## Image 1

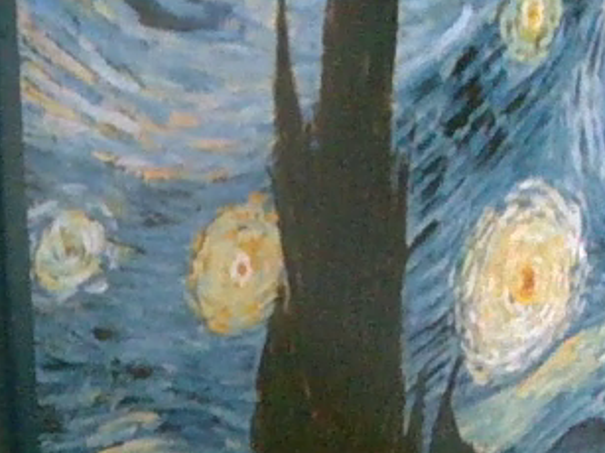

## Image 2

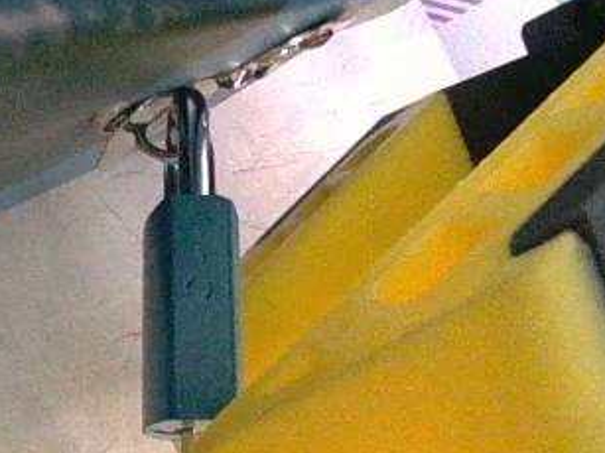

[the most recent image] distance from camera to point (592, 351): 50 mm
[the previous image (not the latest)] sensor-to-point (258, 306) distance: 72 mm
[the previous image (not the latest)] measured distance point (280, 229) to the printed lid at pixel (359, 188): 10 mm
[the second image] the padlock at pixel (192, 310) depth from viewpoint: 84 mm
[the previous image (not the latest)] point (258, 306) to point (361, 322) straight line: 13 mm
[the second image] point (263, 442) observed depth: 63 mm
